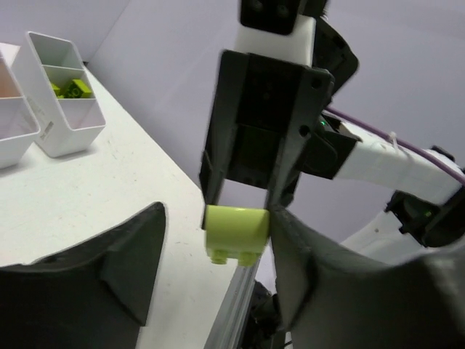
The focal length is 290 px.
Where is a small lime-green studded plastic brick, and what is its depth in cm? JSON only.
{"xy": [76, 89], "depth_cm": 51.0}
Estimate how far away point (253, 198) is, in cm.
81.3
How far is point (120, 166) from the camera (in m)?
0.605
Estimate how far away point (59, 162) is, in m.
0.488
